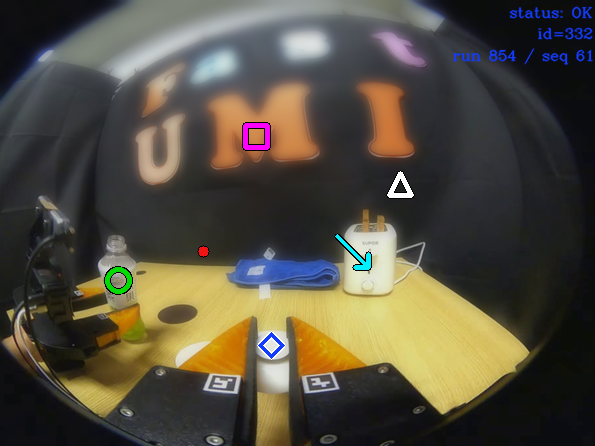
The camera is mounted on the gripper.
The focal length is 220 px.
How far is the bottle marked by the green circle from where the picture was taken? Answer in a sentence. The estimated depth of the bottle marked by the green circle from the camera is 195 mm.
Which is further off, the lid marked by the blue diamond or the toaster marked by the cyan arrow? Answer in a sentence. Of the two, the lid marked by the blue diamond and the toaster marked by the cyan arrow, the farther is the toaster.
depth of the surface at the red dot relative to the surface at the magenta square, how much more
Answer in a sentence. Taking the surface at the magenta square as the reference, the surface at the red dot is farther away by 99 mm.
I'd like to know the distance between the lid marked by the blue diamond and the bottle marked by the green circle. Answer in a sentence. distance from the lid marked by the blue diamond to the bottle marked by the green circle is roughly 238 mm
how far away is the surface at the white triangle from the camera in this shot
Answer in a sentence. The surface at the white triangle is at a depth of 561 mm.
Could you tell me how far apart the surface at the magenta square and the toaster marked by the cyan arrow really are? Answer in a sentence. The toaster marked by the cyan arrow lies at a distance from the surface at the magenta square of about 542 mm.
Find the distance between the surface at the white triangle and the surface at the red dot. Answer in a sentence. The surface at the white triangle and the surface at the red dot sit about 719 mm from each other.
